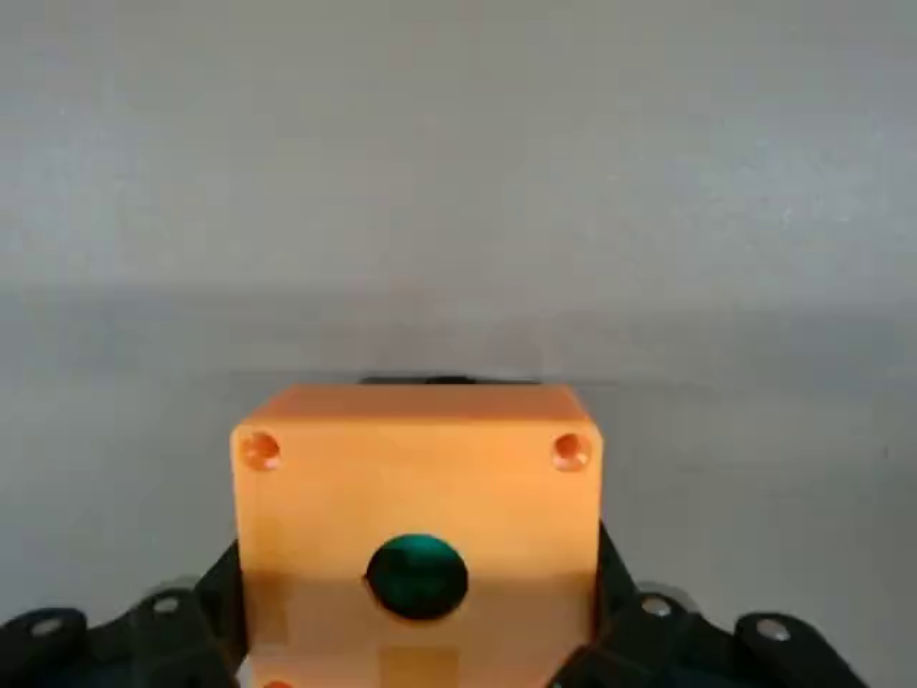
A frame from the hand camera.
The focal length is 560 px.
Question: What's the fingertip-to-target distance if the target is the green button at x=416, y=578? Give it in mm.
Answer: roughly 35mm

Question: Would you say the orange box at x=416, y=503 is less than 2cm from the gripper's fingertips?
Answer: nope

